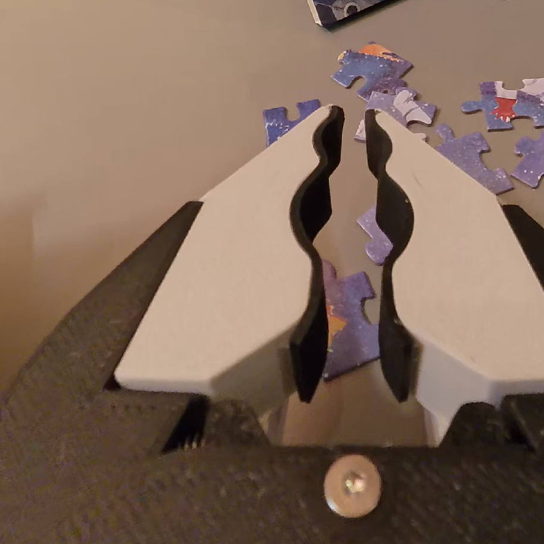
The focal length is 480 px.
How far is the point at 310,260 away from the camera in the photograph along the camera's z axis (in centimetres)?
8.4

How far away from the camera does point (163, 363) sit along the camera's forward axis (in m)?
0.075

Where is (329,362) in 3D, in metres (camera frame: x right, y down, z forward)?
(0.023, 0.030, 0.180)

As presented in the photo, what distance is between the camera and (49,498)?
6.5 centimetres

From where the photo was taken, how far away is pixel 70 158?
24.1 centimetres

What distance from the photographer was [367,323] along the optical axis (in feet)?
0.590

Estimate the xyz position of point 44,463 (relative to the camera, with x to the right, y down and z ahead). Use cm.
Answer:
(-2.5, 2.0, 6.8)

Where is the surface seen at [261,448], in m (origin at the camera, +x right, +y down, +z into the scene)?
(0.000, 0.019, 0.061)

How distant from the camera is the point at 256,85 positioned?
0.229 metres

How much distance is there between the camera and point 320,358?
83 millimetres

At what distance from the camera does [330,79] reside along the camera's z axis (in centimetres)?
21.9

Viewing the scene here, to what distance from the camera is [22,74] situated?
26.8 cm
